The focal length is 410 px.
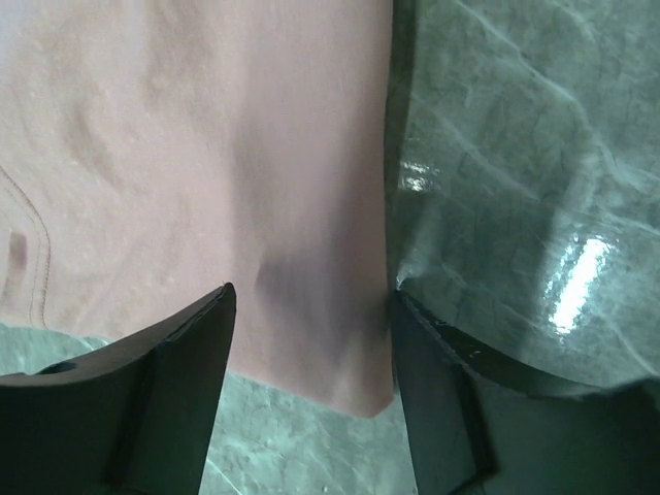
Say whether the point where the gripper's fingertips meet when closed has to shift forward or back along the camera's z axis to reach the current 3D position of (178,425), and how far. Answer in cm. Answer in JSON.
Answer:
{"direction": "back", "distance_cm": 5.5}

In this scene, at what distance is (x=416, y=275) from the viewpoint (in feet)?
0.488

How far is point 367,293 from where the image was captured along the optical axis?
14.7cm

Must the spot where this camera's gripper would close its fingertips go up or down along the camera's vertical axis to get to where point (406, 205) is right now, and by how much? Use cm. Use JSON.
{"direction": "up", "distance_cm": 3.4}

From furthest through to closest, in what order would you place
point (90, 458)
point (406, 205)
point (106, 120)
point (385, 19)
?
point (106, 120) > point (406, 205) > point (385, 19) > point (90, 458)

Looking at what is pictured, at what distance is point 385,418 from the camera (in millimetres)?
165

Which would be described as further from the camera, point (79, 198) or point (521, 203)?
point (79, 198)

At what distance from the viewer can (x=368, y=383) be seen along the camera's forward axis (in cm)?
14.9

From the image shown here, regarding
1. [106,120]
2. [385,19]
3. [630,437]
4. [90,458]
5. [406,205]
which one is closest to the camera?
[630,437]

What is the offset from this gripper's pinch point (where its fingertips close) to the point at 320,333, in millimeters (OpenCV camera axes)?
(3, 14, 3)

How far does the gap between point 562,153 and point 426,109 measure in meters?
0.045

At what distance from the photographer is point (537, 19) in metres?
0.119

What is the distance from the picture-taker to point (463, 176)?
0.136m

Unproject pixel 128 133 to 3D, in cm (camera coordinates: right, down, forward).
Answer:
(-8.4, -4.9, 16.7)

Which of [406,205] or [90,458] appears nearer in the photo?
[90,458]

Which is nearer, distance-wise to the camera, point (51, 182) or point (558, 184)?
point (558, 184)

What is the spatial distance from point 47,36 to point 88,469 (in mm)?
174

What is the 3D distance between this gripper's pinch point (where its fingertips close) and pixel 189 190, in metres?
0.070

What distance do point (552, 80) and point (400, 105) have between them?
0.153ft

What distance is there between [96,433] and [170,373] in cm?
2.8

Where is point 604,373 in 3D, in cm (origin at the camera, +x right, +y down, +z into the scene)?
(9.0, 4.0, 13.0)

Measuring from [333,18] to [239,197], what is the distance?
72 mm

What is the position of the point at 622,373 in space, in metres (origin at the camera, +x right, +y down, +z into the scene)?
(0.094, 0.040, 0.128)

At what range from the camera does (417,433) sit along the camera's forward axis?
10.4 centimetres

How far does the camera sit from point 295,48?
0.134 m

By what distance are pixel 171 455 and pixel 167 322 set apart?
0.033m

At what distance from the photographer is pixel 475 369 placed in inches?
3.01
